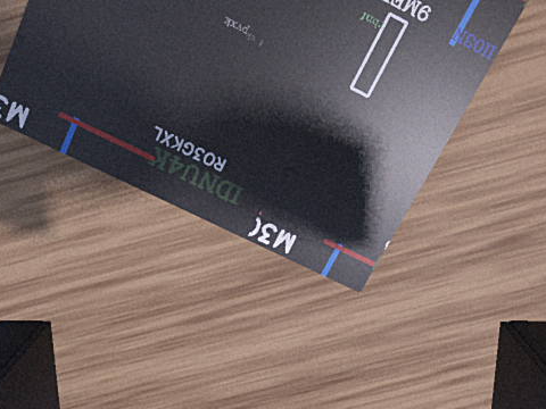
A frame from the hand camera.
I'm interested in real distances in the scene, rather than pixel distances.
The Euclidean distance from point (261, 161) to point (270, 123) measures 1.3 centimetres.
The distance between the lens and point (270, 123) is 18.5 centimetres.
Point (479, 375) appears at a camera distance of 21.9 centimetres.
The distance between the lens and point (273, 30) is 17.8 centimetres.
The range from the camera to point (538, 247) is 20.7 centimetres.
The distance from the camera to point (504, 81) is 19.3 centimetres.
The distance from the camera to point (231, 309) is 21.2 centimetres.
